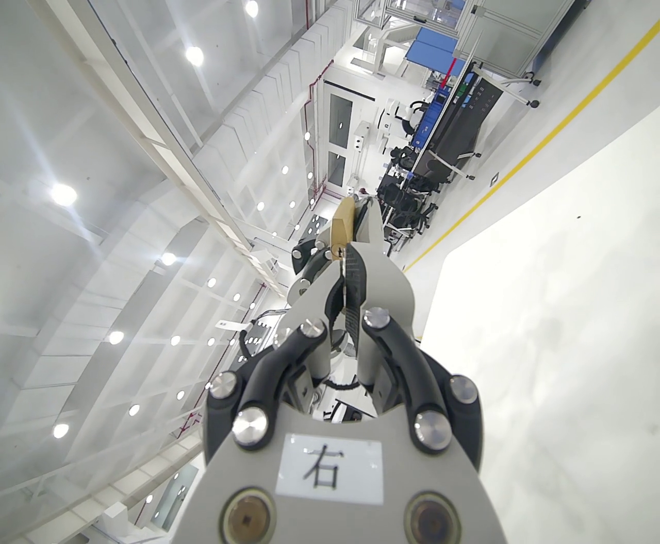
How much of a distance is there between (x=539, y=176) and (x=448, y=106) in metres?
1.314

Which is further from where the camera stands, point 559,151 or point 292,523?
point 559,151

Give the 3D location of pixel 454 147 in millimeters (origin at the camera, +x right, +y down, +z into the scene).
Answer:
(1426, -1328, 2871)

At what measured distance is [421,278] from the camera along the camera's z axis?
3.442 m

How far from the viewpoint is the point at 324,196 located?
6.721 m

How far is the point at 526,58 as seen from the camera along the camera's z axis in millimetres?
2089

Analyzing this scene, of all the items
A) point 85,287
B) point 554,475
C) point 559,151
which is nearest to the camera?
point 554,475

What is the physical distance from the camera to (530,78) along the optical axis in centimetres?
212.9

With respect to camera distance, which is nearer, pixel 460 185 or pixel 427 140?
pixel 427 140

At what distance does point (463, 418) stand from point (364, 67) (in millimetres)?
6603

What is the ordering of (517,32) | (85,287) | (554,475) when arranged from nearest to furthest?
(554,475), (517,32), (85,287)

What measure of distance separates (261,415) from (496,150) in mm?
3193

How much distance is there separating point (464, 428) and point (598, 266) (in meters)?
0.303

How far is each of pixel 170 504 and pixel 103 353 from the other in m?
4.026

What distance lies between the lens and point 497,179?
2.214m

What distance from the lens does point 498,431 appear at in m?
0.288

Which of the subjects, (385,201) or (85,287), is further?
(385,201)

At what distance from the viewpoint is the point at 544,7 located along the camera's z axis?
1.722 m

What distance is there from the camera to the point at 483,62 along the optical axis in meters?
2.275

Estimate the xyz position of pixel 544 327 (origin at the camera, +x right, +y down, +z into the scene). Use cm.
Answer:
(25.1, 8.1, 28.3)

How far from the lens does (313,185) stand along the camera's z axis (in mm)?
6633

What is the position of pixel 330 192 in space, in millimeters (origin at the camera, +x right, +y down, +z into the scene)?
(-69, -1829, 6714)

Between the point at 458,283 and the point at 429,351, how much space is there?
0.568ft
